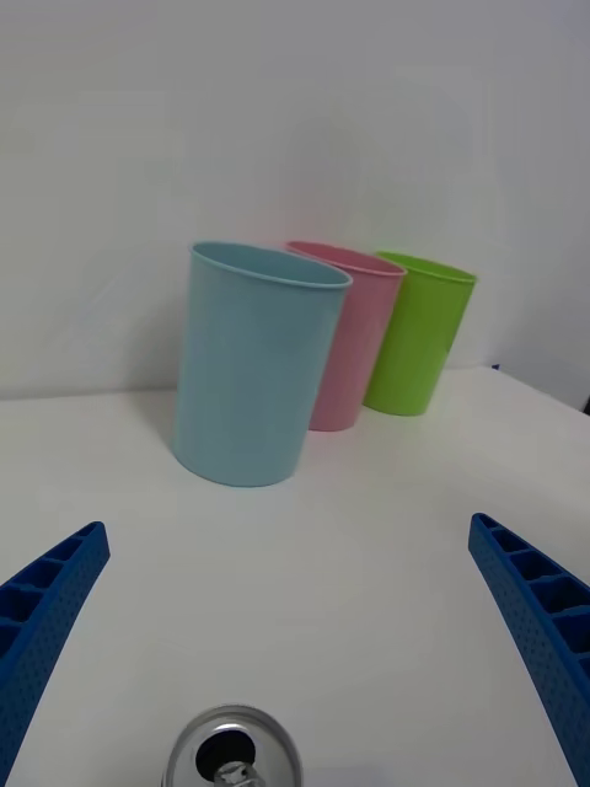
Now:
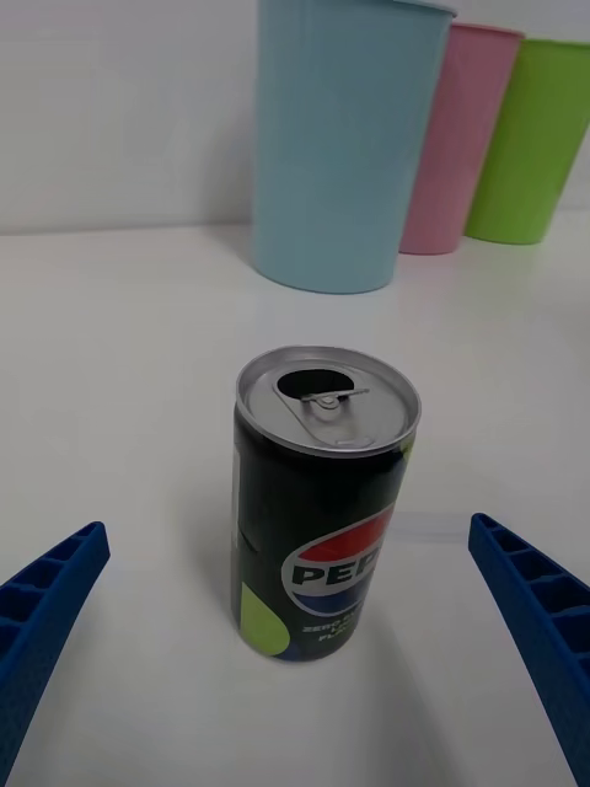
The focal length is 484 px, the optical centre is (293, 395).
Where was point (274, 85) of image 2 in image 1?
[202, 325]
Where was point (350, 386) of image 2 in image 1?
[252, 755]
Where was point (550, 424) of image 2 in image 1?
[422, 648]
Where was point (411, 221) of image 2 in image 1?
[316, 406]
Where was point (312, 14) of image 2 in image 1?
[237, 286]
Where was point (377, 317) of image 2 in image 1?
[284, 517]
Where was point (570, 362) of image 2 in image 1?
[442, 567]
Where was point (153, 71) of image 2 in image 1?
[91, 270]
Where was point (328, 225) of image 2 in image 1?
[243, 435]
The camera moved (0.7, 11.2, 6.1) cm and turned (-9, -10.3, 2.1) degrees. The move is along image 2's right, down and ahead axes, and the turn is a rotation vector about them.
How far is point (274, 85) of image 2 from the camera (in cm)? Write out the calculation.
Same point in image 1: (202, 325)
Lens distortion: small
Corrected for the turn = (202, 325) rotated by (9, 10.3, -2.1) degrees = (285, 249)
Parallax in y = 249 - 85 = 164 px
Pixels from centre = 249 - 395 = -146 px
Depth = (focal length * move down - pixels from centre * move ahead) / parallax = (484 * 11.2 - (-146) * 6.1) / 164 = (5420.8 - (-890.6)) / 164 = 6311.4 / 164 = 38.5 cm
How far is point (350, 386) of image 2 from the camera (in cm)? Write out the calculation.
Same point in image 1: (252, 755)
Lens distortion: small
Corrected for the turn = (252, 755) rotated by (9, 10.3, -2.1) degrees = (350, 649)
Parallax in y = 649 - 386 = 263 px
Pixels from centre = 649 - 395 = 254 px
Depth = (focal length * move down - pixels from centre * move ahead) / parallax = (484 * 11.2 - 254 * 6.1) / 263 = (5420.8 - 1549.4) / 263 = 3871.4 / 263 = 14.7 cm
